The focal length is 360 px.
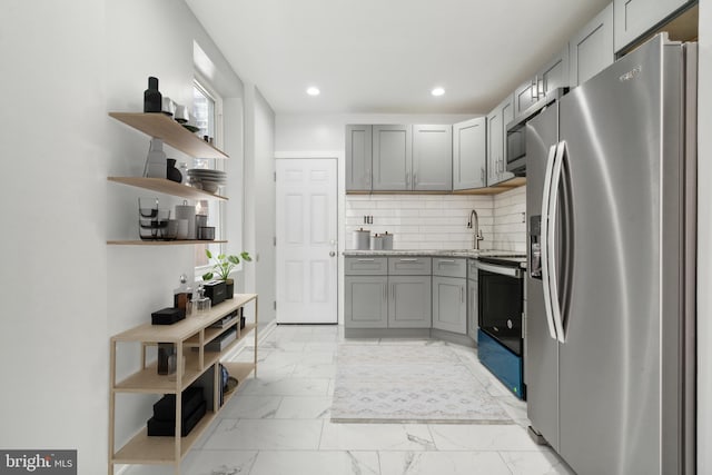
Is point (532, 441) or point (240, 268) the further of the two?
point (240, 268)

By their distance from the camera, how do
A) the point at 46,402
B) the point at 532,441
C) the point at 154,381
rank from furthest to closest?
the point at 532,441, the point at 154,381, the point at 46,402

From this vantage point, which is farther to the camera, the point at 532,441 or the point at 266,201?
the point at 266,201

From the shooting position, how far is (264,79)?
3.59m

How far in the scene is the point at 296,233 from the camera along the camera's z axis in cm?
461

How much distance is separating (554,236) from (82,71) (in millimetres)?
2093

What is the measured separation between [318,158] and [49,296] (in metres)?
3.55

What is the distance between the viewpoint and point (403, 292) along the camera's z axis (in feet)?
13.1

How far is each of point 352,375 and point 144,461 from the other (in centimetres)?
163

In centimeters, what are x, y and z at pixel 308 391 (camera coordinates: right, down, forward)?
(-34, 111, 265)

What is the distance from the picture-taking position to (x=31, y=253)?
1.26 m

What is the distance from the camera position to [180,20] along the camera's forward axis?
233 cm

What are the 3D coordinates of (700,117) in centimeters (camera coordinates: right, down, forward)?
(109, -38, 115)

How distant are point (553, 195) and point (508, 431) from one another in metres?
1.40

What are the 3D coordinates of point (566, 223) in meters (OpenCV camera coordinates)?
(0.91, -0.06, 1.58)

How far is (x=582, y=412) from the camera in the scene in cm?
153

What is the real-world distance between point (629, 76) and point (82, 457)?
250cm

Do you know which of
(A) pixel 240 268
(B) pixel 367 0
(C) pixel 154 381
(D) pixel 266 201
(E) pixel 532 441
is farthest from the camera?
(D) pixel 266 201

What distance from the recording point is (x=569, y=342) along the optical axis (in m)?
1.60

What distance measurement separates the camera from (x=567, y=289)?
1564mm

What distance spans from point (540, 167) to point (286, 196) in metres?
3.29

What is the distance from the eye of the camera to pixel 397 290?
13.1 ft

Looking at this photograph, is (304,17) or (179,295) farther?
(304,17)
